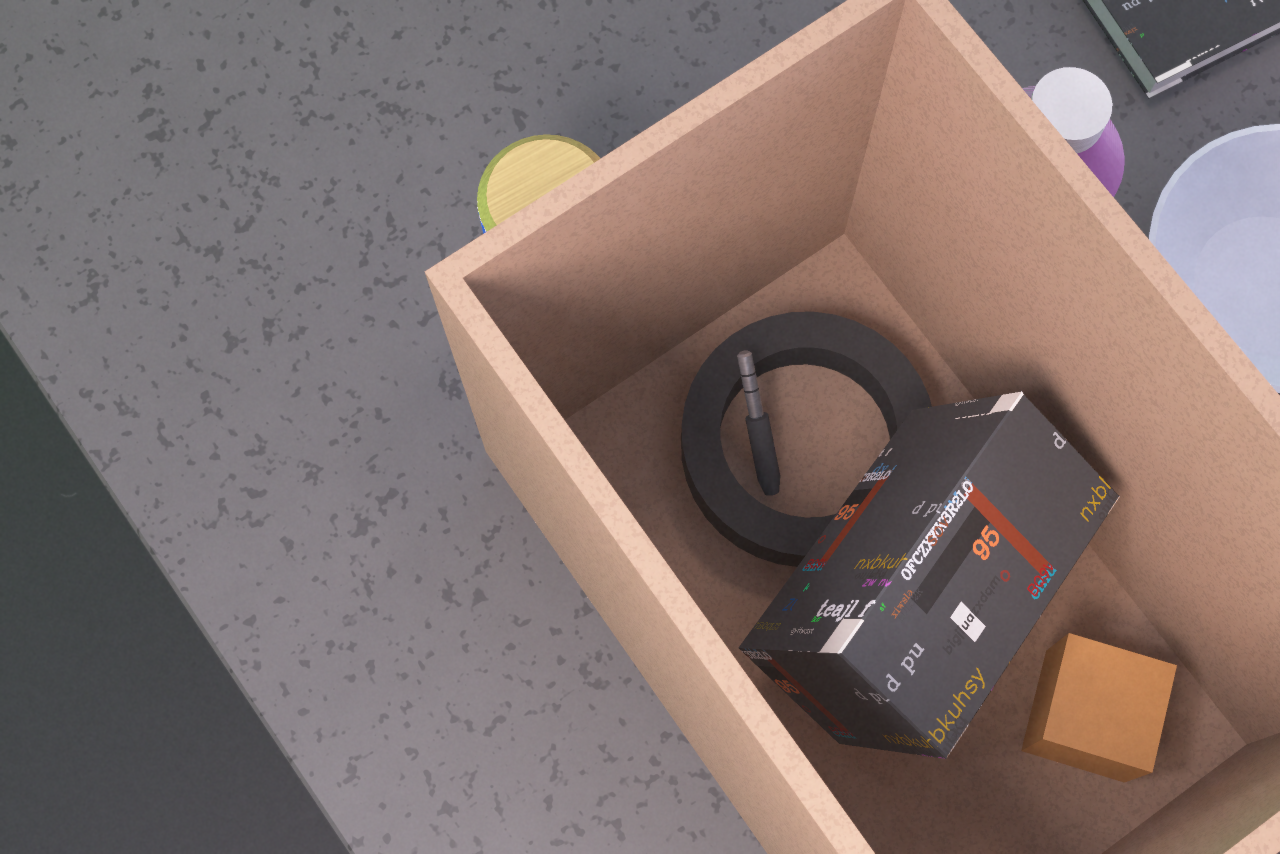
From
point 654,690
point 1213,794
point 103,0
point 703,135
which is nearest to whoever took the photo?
point 703,135

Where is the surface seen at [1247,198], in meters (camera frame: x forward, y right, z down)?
(0.819, 0.276, -0.104)

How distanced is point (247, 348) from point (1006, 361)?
336mm

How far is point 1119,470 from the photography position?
27.64 inches

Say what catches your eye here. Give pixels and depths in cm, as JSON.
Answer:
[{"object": "block", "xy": [1099, 708], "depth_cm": 71.8}, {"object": "plug", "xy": [759, 429], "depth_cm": 77.0}]

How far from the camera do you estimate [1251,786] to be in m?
0.628

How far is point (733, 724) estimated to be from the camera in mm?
577

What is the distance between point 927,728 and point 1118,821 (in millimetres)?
152

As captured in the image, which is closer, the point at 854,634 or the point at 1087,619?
the point at 854,634

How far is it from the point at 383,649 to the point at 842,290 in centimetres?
25.9

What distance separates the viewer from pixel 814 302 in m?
0.814

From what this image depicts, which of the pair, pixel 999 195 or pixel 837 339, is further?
pixel 837 339

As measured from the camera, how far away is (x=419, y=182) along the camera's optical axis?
0.836 meters

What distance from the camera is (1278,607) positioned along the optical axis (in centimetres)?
64.7

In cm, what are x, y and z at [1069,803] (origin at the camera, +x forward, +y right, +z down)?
(75.1, 17.9, 15.7)

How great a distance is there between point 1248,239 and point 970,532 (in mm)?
255

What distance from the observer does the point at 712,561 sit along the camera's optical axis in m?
0.781

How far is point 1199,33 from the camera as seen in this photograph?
2.740 feet
